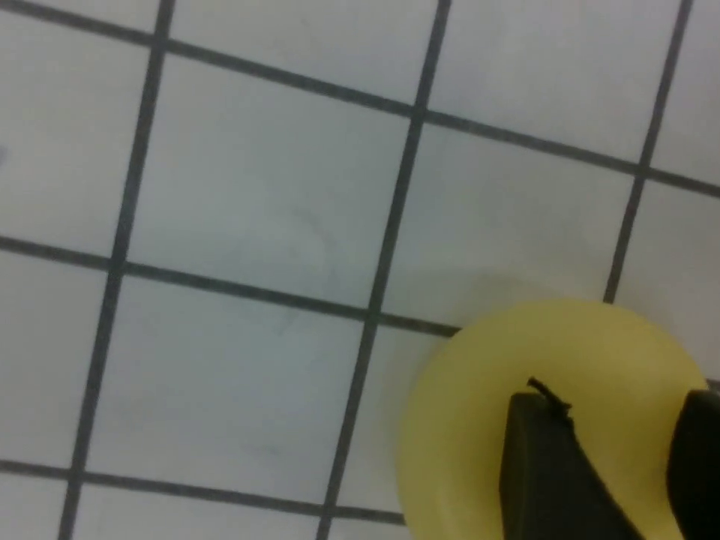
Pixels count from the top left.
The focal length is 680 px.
Work out how far the spot at pixel (542, 34) is from the spot at pixel (241, 496). I need it in mm. Roughly is fine.
Answer: about 111 mm
Where along the depth axis is the spot at pixel (241, 496), counting from the camera? I need it in mm. Roughly is fine.
Answer: about 136 mm
How far back is the spot at pixel (694, 265) relative to the spot at pixel (46, 158), as seen by the camera? I need it in mm. Roughly is fine.
Answer: about 28 mm
Give an estimate of the distance between the spot at pixel (160, 147) and the spot at pixel (46, 158). I need it in mm. Roughly is fine.
Answer: about 20 mm
From the camera, how far is the spot at pixel (160, 147)? I need it in mm. Roughly is fine.
Answer: about 125 mm
what is distance of the spot at pixel (542, 34) to the camera
I need it in mm. Roughly is fine.
Answer: about 137 mm
